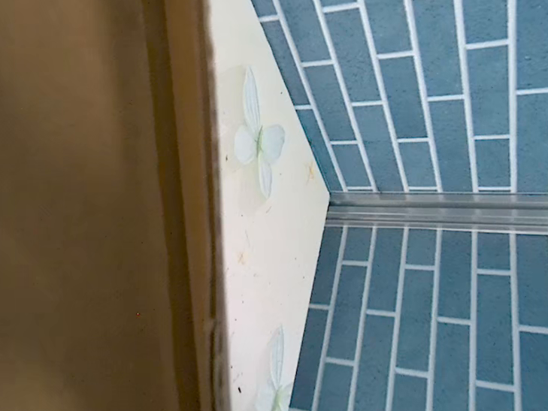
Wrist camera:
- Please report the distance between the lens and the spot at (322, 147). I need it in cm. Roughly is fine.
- around 66 cm
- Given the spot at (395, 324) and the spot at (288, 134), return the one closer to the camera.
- the spot at (288, 134)
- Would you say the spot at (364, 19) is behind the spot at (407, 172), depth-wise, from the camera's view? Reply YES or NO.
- NO
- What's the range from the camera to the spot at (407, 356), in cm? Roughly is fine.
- around 67 cm
